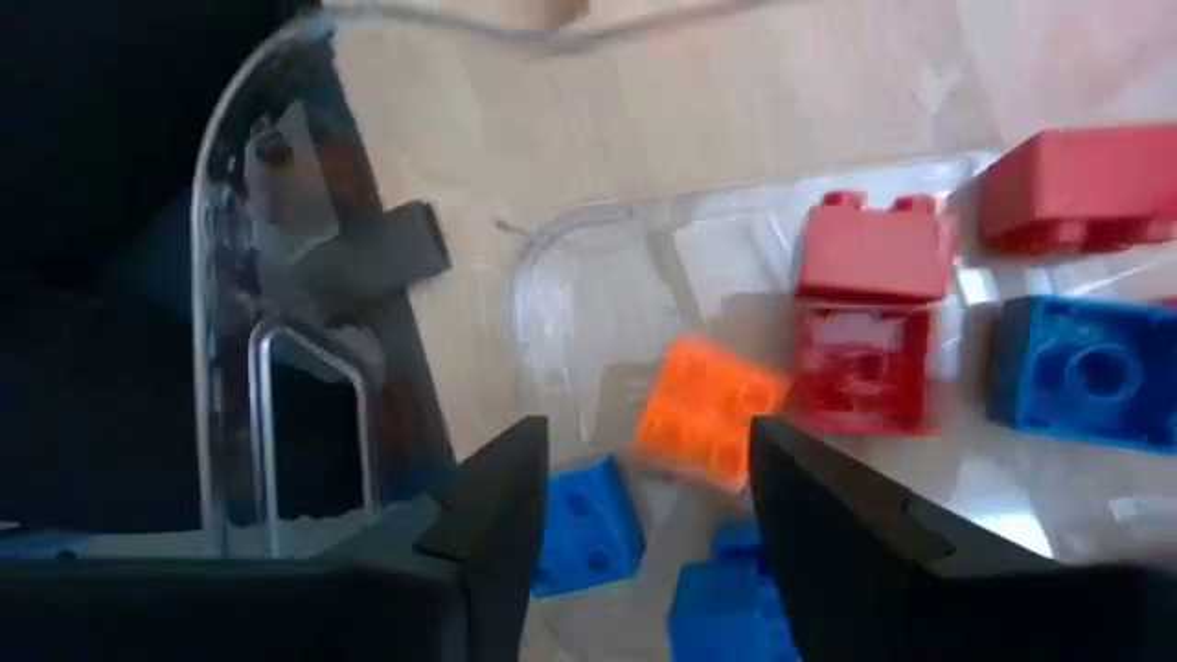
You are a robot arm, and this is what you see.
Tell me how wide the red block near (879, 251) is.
2.1 centimeters
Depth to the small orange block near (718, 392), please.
15.6 centimeters
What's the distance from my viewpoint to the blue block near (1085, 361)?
13.7 centimeters
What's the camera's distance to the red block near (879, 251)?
13.5 centimeters
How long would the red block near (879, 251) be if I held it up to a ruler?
3.1 centimeters
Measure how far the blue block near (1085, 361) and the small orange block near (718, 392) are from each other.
8.4 centimeters
